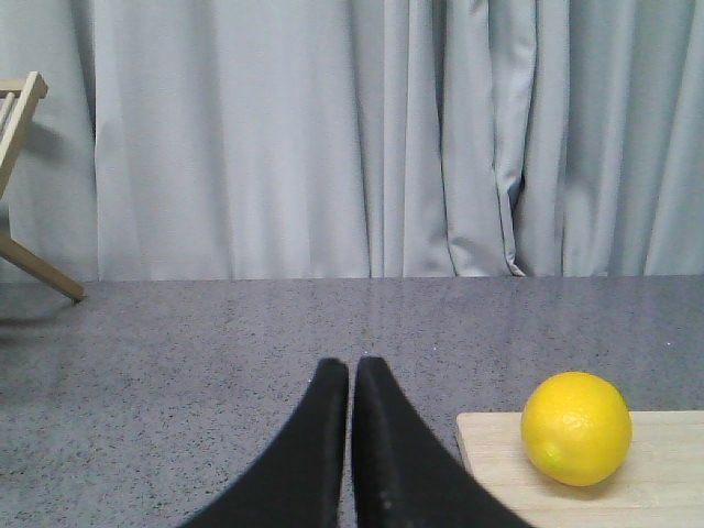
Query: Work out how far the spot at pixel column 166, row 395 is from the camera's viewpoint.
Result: Approximately 49.3 centimeters.
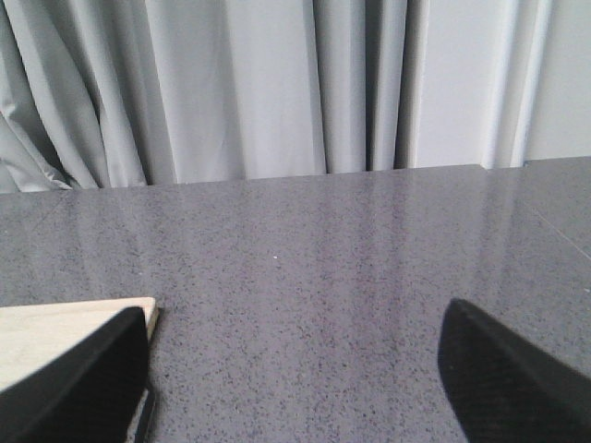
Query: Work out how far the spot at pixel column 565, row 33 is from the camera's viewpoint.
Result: Approximately 67.0 centimeters.
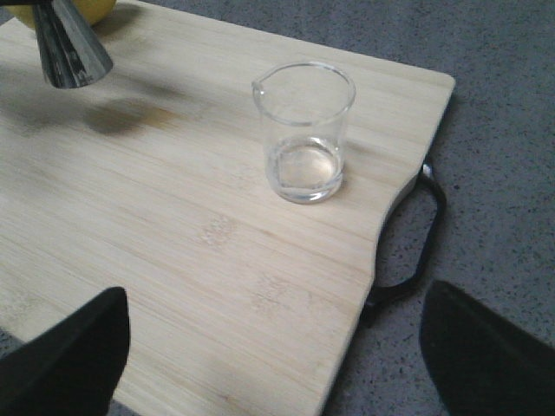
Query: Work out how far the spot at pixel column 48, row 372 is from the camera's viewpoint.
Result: Approximately 7.5 centimeters.
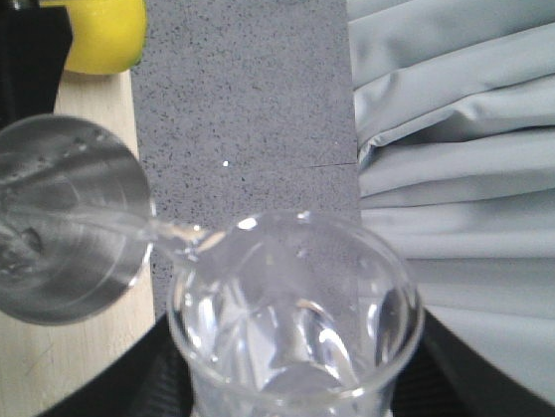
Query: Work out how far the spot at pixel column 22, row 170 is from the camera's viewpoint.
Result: Approximately 11.3 centimeters.
